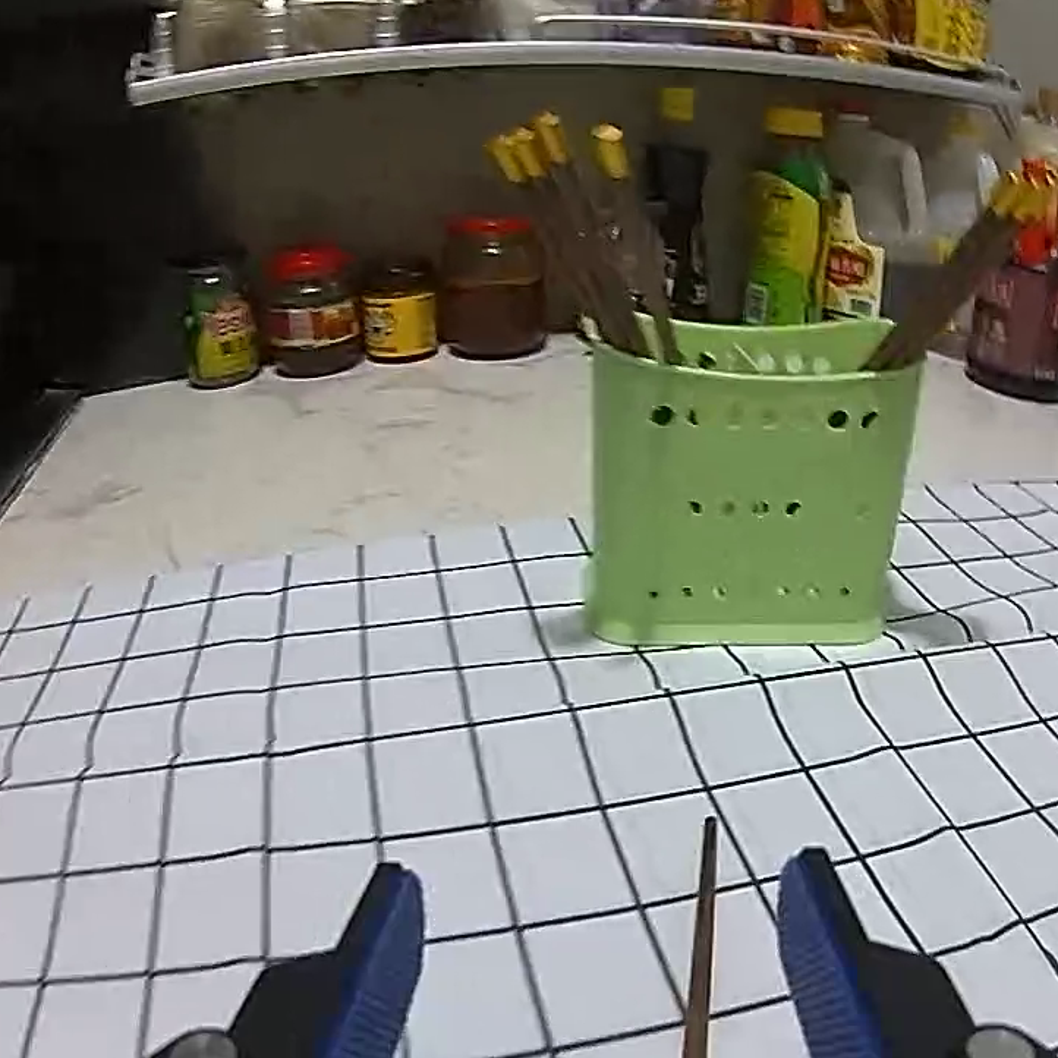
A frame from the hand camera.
The green perforated holder at <749, 468> is approximately 13.2 cm in width.
Weighing the green perforated holder at <749, 468> against the white black-grid cloth at <106, 799> for camera distance, the nearer is the white black-grid cloth.
